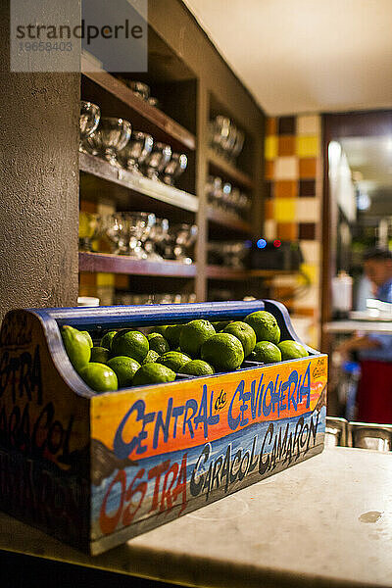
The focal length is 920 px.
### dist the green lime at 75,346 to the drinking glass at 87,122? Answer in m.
0.73 meters

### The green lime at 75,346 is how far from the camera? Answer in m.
1.37 meters

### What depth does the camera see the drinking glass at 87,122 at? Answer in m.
1.96 meters

